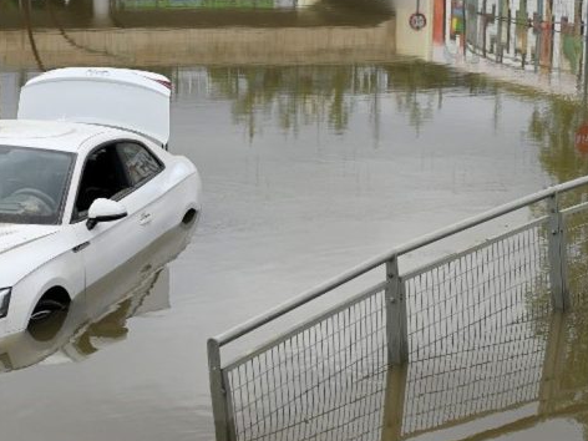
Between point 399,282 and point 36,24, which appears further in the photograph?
point 36,24

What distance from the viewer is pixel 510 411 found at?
383 inches

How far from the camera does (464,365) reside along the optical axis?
34.3 ft

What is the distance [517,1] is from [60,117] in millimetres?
21161

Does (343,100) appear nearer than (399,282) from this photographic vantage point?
No

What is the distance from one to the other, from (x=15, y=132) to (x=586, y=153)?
299 inches

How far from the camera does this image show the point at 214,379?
8680 mm

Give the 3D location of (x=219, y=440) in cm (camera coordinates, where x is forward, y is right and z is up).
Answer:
(895, -40, -120)

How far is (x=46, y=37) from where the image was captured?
29.9 meters

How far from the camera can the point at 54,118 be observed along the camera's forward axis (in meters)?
15.1

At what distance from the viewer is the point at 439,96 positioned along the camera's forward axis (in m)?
22.5

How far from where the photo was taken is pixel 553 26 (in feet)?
103

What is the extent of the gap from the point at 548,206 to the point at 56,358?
3.40m

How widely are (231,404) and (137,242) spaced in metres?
4.03

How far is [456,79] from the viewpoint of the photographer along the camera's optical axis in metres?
24.4

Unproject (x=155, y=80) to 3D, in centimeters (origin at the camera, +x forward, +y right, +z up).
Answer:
(1551, -132, 133)

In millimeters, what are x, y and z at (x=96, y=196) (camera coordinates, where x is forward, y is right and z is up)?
(12334, -1489, 183)

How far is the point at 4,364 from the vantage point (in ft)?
33.9

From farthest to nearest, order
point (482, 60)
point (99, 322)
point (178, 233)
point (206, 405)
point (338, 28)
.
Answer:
1. point (338, 28)
2. point (482, 60)
3. point (178, 233)
4. point (99, 322)
5. point (206, 405)

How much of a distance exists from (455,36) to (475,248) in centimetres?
2070

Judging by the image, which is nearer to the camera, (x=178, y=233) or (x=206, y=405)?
(x=206, y=405)

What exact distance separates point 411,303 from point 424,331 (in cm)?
26

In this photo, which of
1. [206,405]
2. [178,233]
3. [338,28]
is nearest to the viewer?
[206,405]
